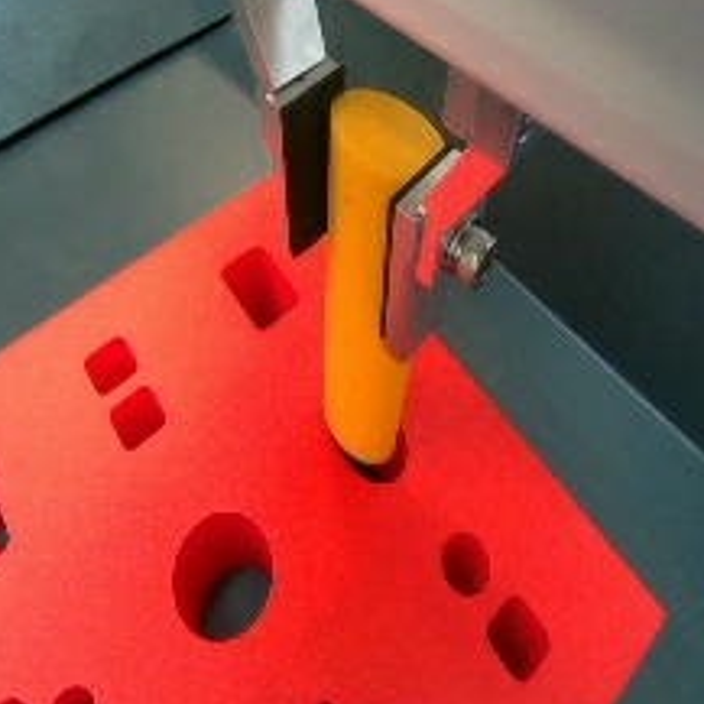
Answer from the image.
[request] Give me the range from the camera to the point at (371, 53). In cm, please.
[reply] 34.8 centimeters
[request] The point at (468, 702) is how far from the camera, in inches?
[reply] 6.5 inches
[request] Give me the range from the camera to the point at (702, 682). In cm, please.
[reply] 21.8 centimeters
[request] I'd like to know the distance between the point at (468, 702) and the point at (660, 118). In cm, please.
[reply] 14.8 centimeters
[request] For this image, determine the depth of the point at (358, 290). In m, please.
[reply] 0.144 meters
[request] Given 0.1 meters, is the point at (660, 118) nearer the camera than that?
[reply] yes
